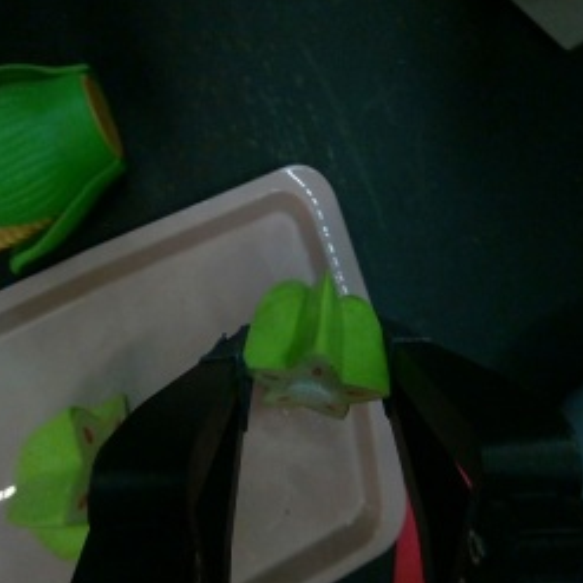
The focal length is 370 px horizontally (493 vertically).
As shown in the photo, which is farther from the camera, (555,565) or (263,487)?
(263,487)

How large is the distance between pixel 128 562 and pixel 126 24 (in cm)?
19.5

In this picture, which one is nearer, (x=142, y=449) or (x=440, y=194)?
(x=142, y=449)

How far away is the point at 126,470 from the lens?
7.1cm

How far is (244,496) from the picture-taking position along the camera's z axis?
19.8cm

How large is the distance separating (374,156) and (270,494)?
15.2 cm

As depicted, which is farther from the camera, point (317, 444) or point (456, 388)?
point (317, 444)

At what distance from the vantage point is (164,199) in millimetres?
192

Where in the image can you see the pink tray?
[156, 253]

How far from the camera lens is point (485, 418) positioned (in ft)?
0.252

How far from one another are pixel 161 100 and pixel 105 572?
0.173m

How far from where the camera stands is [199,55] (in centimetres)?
19.5

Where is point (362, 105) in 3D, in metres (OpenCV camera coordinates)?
(0.040, -0.079, 0.209)

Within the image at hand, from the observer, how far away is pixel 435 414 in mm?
91

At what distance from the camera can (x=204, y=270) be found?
18.8cm

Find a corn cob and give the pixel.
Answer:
(57, 140)

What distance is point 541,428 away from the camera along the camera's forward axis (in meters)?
0.073

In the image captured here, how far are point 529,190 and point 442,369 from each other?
0.175m

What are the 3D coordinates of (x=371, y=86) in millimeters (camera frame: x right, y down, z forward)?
(45, -87, 210)
